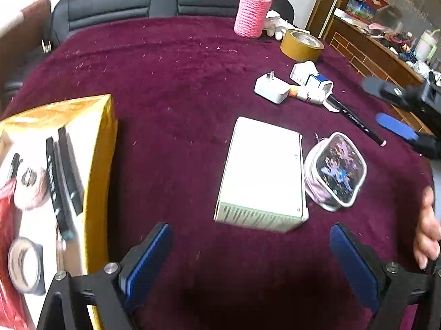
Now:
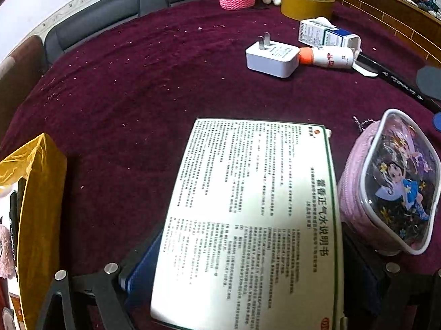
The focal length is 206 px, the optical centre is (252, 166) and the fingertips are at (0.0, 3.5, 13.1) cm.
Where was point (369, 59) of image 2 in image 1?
[336, 100]
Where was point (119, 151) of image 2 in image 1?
[168, 125]
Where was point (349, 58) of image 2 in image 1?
[321, 97]
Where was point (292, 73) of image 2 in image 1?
[282, 101]
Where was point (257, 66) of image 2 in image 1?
[261, 92]
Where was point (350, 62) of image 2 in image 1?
[321, 100]
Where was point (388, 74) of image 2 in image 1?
[346, 112]
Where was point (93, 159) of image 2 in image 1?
[144, 126]
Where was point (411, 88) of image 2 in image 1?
[362, 124]
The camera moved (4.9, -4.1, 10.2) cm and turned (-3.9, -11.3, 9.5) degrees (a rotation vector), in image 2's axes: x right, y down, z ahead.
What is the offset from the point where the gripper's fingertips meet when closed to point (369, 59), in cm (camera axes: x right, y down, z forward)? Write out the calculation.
In image 1: (336, 100)
Lens distortion: too large to triangulate
Depth: about 20.1 cm
Right of the camera: about 14.7 cm
Down from the camera: about -13.4 cm
Offset = (right, down, depth) - fingertips = (14.7, -13.4, 20.1) - (0.0, 3.5, 13.1) = (14.7, -16.9, 7.0) cm
If I closed now, would that point be between the fingertips? no
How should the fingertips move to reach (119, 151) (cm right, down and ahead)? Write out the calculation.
In image 1: (168, 125)
Lens distortion: too large to triangulate
Depth: about 15.0 cm
Right of the camera: about -11.3 cm
Down from the camera: about -1.3 cm
Offset = (right, down, depth) - fingertips = (-11.3, -1.3, 15.0) - (0.0, 3.5, 13.1) = (-11.3, -4.8, 1.9) cm
If I closed now, would that point be between the fingertips? no
